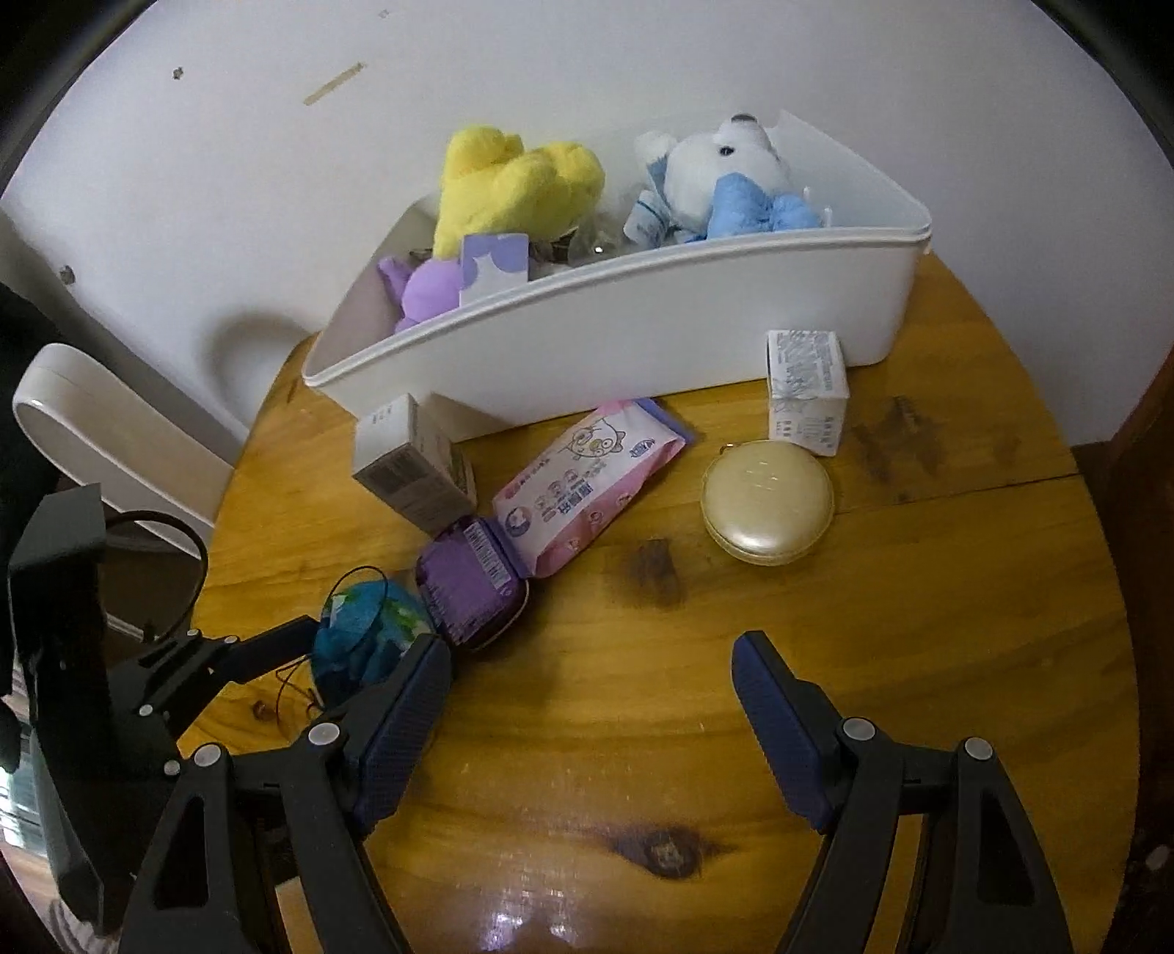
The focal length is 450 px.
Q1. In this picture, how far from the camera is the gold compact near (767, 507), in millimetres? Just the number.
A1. 166

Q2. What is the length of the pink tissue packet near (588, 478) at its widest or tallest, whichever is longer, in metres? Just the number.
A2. 0.095

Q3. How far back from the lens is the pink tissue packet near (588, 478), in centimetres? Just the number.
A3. 19.4

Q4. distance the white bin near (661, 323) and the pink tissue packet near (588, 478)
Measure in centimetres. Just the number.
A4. 7.2

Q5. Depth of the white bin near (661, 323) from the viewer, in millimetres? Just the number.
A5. 170

